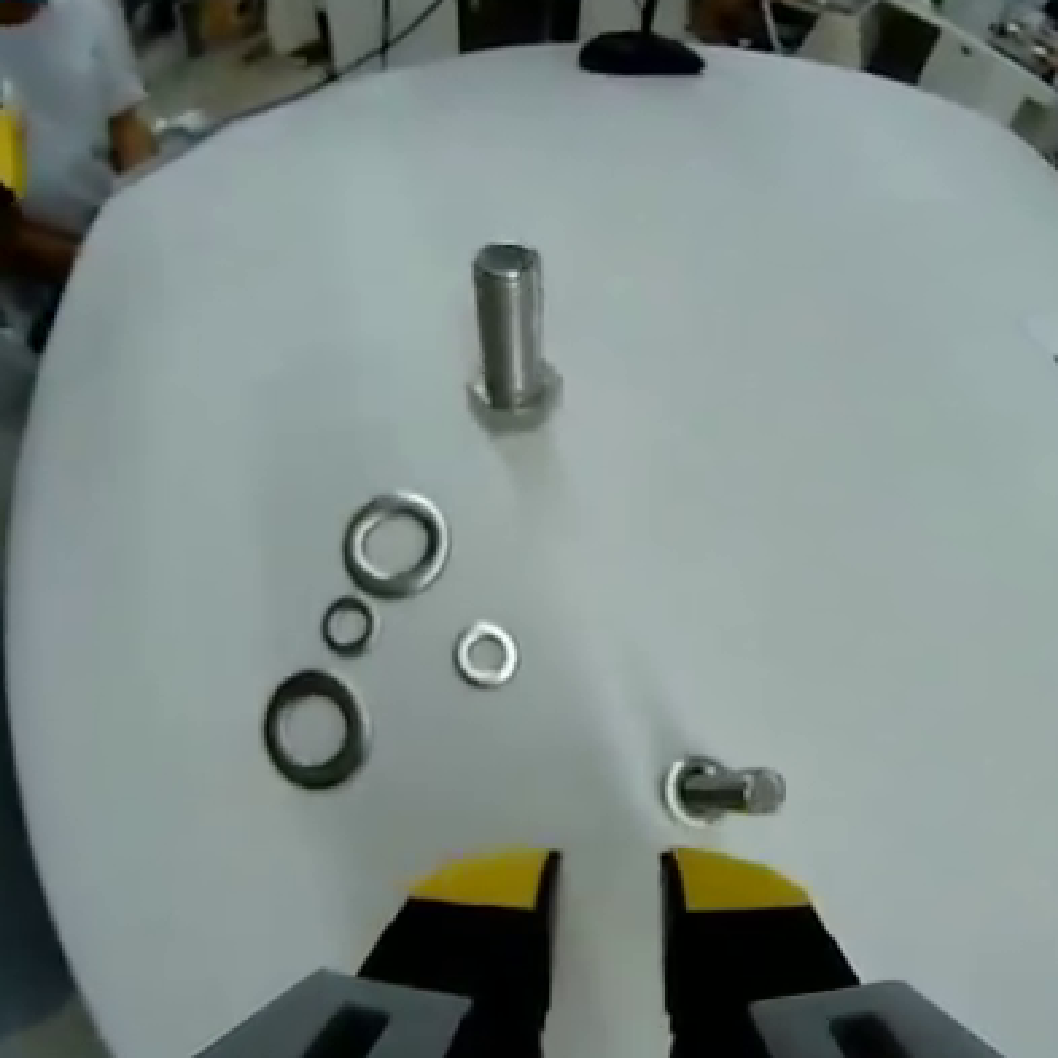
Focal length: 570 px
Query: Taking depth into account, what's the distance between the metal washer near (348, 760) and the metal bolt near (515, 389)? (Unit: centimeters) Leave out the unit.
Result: 12.4
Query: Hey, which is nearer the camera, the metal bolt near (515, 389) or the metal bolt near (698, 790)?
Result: metal bolt near (698, 790)
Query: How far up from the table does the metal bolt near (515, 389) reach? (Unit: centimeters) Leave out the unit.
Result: 6.5
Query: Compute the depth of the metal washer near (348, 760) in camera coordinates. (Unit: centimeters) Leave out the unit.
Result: 15.1
